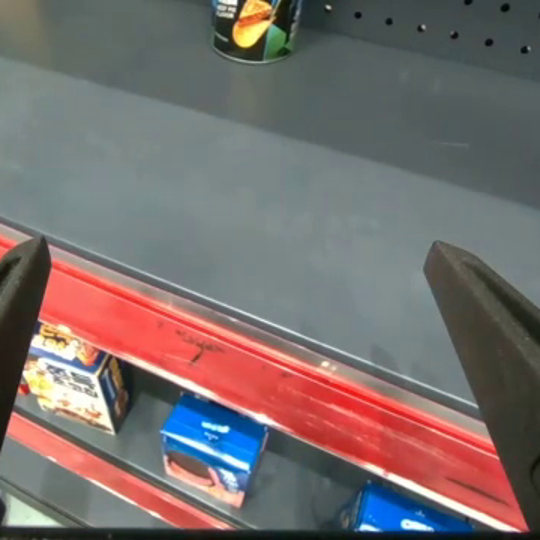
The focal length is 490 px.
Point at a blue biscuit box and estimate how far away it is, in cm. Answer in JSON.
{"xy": [213, 440], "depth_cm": 45.5}
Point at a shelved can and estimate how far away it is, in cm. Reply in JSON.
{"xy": [254, 23], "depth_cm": 37.1}
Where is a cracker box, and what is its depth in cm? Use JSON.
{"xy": [383, 510], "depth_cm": 39.9}
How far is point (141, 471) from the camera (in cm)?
54.3
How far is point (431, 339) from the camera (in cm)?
25.0
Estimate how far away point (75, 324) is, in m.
0.297
